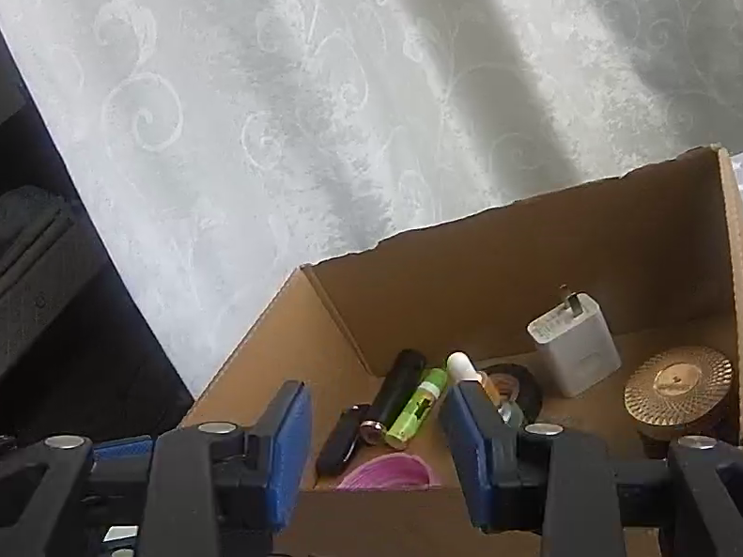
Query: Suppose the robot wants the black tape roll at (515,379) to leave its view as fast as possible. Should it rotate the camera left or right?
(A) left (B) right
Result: A
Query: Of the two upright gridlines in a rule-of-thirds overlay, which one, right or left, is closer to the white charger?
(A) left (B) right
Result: B
